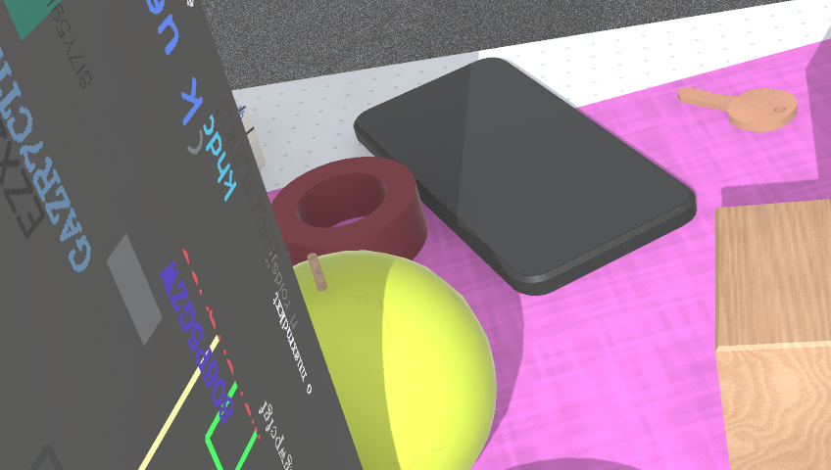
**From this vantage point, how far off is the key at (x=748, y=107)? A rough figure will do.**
Roughly 48 cm.

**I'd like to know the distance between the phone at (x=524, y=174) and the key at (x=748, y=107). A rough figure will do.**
Roughly 8 cm.

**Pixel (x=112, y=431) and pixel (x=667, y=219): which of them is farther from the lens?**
Pixel (x=667, y=219).

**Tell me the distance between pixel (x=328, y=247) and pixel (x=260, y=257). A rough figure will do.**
Roughly 20 cm.

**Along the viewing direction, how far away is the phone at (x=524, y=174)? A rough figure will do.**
Roughly 47 cm.

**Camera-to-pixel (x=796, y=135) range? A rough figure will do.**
Roughly 47 cm.

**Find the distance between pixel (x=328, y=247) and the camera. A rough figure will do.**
Roughly 44 cm.

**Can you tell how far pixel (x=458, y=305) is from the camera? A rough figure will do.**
Roughly 35 cm.

